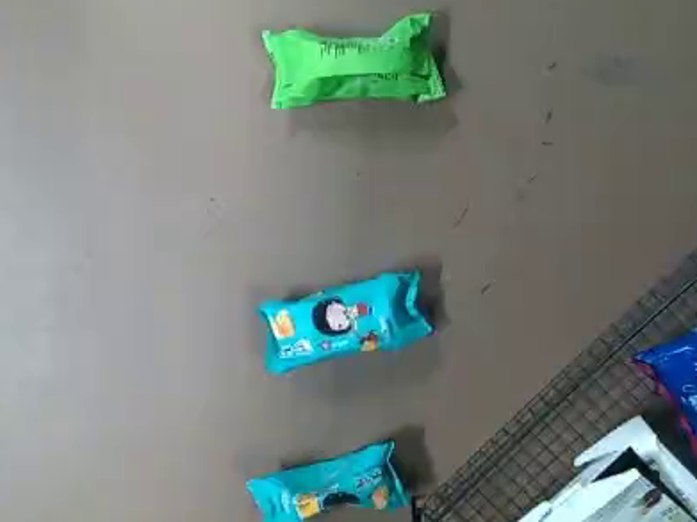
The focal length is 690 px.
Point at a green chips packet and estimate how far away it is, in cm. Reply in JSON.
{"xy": [355, 63], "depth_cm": 46.6}
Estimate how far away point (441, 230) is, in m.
0.527
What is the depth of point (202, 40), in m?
0.516
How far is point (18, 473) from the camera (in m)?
0.587
